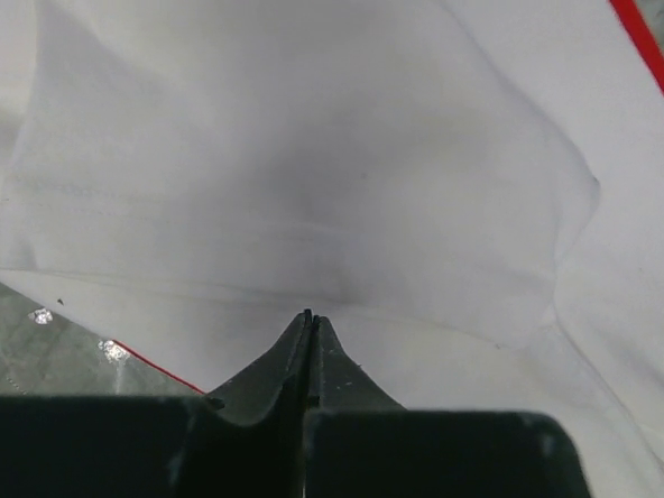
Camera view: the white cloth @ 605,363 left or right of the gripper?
Right
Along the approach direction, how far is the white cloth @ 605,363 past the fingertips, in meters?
0.033 meters
